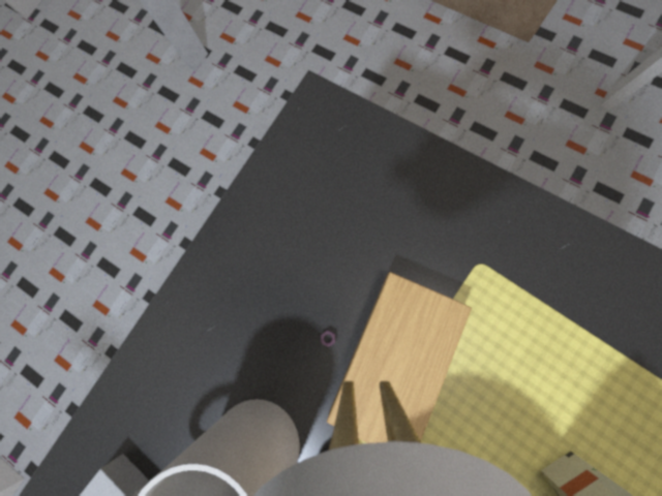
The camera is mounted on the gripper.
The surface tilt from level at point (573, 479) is 90 degrees.
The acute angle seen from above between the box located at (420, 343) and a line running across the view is 66 degrees.
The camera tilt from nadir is 10 degrees.
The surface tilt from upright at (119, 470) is 0 degrees.
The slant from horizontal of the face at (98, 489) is 0 degrees.
